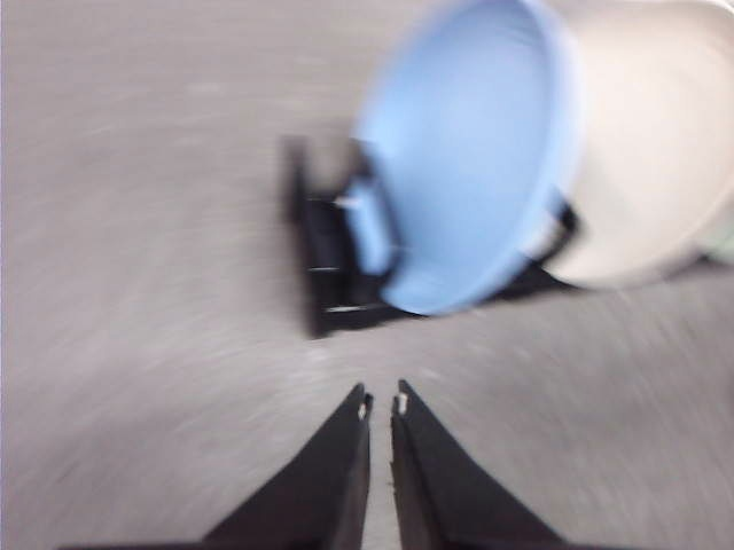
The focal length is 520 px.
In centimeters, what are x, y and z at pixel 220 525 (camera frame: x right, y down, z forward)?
(-2.2, 3.5, 7.3)

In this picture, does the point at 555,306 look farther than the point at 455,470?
Yes

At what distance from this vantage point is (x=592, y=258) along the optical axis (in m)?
0.38

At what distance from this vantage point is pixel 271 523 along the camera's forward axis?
7.2 centimetres

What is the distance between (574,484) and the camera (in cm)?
32.8

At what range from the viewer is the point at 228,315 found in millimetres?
366

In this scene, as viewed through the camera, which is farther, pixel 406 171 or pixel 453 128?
pixel 406 171

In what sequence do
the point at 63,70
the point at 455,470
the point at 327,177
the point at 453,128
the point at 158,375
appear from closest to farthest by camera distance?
the point at 455,470, the point at 158,375, the point at 453,128, the point at 327,177, the point at 63,70

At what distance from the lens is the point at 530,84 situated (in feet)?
0.98

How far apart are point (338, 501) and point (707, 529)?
13.55 inches

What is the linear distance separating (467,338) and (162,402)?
0.689ft

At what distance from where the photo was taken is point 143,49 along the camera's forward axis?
530 millimetres

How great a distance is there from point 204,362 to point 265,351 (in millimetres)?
39

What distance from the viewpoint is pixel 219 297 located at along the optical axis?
374 mm

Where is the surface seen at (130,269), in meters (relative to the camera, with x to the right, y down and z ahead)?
(-0.181, -0.003, 0.376)

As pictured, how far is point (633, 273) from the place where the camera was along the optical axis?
1.148ft

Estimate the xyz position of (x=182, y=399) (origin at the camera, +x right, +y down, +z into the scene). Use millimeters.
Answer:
(-124, 78, 327)

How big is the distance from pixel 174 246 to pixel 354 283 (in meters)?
0.14

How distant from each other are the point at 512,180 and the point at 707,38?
171 millimetres

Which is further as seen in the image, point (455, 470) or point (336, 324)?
point (336, 324)

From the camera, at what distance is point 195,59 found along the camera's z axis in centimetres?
53.4

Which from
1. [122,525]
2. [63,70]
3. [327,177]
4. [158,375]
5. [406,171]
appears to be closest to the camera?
[122,525]

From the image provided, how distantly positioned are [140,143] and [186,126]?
1.72 inches
